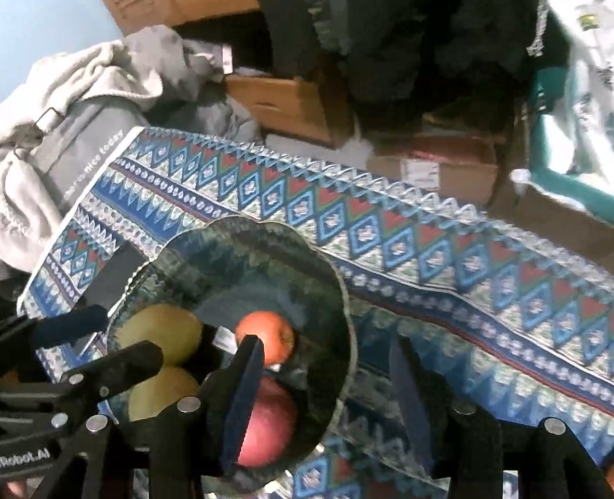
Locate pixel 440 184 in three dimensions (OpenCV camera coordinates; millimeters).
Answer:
(264, -133, 590)

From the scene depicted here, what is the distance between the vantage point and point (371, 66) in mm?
405

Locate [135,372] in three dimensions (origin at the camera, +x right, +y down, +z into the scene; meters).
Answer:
(-0.079, 0.054, 0.122)

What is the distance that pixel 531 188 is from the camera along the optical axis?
0.335 metres

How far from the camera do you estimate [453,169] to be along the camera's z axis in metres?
0.563

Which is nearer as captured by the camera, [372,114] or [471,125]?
[471,125]

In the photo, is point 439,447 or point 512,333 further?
point 512,333

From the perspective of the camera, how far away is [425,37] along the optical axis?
0.382 meters

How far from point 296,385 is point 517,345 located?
183 millimetres

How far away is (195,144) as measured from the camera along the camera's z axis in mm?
413

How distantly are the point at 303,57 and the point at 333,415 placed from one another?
1.794ft

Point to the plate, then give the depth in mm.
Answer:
(235, 241), 338 mm

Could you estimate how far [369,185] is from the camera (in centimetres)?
30.6

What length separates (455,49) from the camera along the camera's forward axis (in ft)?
1.305

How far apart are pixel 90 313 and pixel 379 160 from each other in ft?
1.884

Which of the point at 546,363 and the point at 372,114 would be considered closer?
the point at 546,363

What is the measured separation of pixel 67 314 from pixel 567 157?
1.872ft

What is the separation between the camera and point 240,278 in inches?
12.54
